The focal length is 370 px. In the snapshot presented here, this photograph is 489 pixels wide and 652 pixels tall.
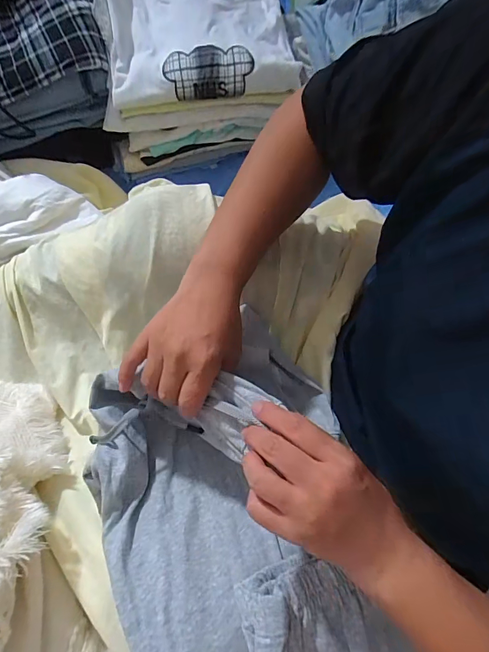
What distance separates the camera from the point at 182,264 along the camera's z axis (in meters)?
0.397

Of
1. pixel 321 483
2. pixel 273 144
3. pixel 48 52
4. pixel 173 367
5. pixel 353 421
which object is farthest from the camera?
pixel 48 52

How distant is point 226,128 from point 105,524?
541 millimetres

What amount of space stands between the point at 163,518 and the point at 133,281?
0.244 meters

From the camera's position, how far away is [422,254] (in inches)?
10.15

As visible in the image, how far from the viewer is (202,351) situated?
29.3 centimetres

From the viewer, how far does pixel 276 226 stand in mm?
355

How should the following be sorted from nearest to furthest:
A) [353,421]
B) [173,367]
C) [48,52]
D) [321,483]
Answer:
[321,483] < [173,367] < [353,421] < [48,52]

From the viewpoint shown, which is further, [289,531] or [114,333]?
[114,333]

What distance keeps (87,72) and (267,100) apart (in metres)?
0.245

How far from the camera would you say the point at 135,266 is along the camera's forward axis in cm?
39.2

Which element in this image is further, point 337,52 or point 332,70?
point 337,52

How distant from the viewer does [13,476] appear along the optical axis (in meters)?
0.321

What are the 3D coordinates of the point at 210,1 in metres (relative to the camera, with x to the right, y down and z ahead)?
(-0.052, -0.439, 0.506)

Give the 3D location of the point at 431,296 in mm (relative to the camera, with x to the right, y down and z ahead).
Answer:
(120, -19, 257)

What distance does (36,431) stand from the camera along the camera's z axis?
381 mm

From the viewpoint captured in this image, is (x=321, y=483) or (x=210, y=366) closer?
(x=321, y=483)

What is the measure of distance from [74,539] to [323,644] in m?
0.240

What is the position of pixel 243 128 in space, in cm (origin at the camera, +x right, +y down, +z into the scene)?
(-0.8, -30.1, 57.2)

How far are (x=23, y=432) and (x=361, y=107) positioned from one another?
1.446 ft

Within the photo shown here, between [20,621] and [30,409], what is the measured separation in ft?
0.648

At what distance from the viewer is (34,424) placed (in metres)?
0.385

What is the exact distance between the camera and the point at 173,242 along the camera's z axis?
385 millimetres
